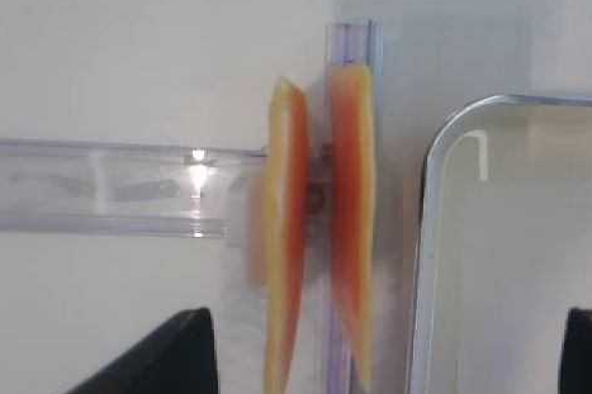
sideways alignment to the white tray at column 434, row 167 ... right 0.020m
